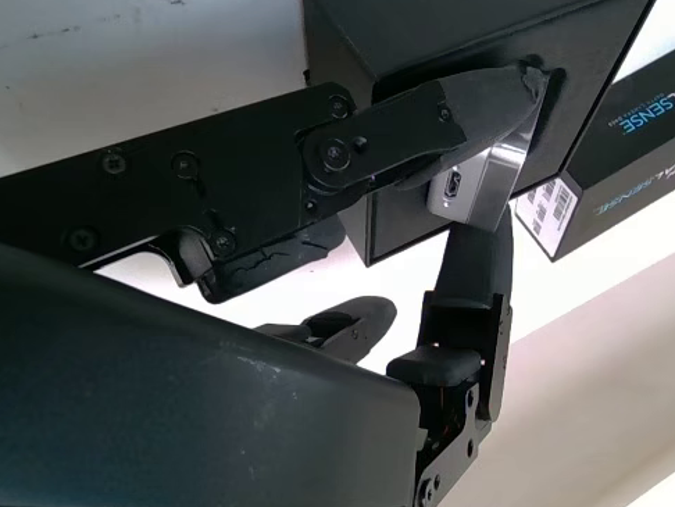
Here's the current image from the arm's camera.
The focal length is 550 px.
In this photo, of the point at (390,193) and the point at (643,97), the one closer to the camera is the point at (390,193).
In this photo, of the point at (147,103) and the point at (590,402), the one closer to the camera is the point at (147,103).
In this photo, of the point at (654,402) and the point at (150,215), the one closer to the camera is the point at (150,215).
The estimated depth of the point at (90,225) from the camera is 7.5 cm.
The real-world distance between the point at (390,193) and the point at (150,215) is approximately 8.5 cm.
Between the point at (590,402) and the point at (643,97), the distance is 83.5 cm.
From the point at (147,103) to the point at (654,402) it is 104.1 cm.
